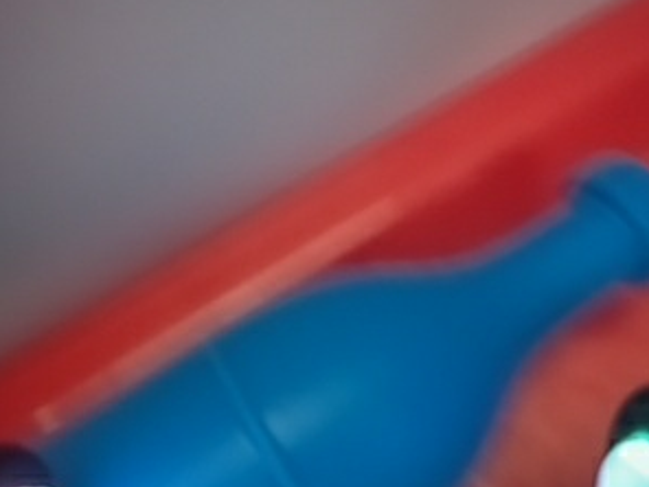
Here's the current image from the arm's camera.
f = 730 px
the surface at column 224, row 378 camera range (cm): 7.7
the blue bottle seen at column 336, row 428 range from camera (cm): 7.5
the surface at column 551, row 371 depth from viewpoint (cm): 9.9
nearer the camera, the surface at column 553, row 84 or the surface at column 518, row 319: surface at column 518, row 319
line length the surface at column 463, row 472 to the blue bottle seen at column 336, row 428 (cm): 1.6
